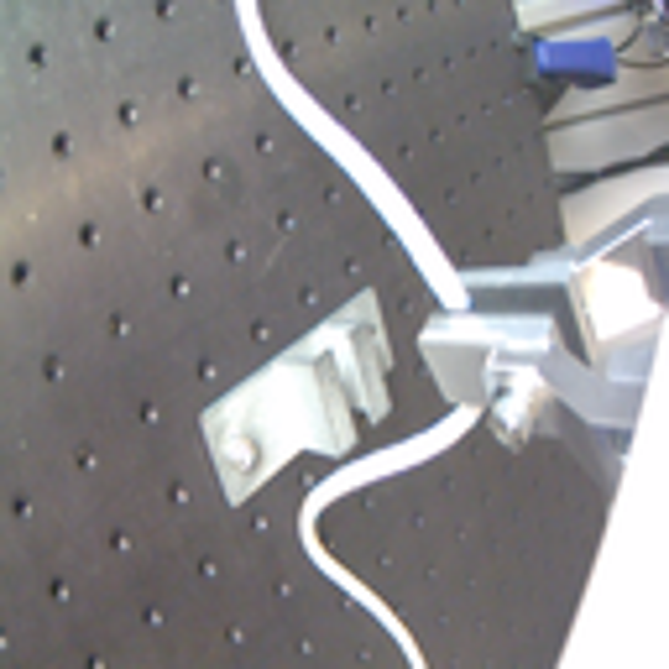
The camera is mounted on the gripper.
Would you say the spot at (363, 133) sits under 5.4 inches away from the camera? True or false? false
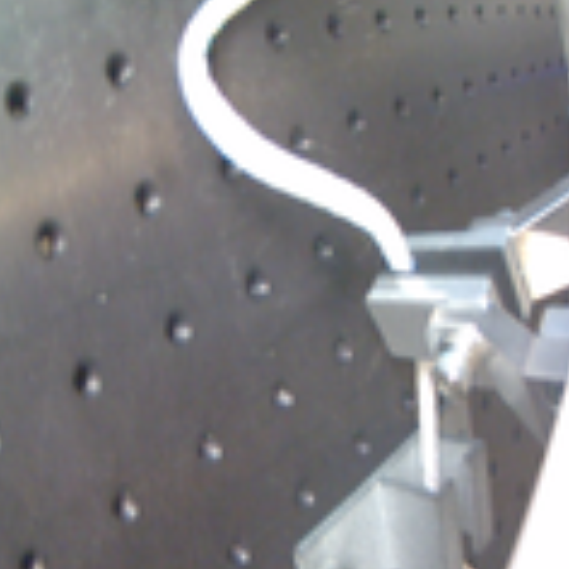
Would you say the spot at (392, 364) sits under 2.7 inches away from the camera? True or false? false
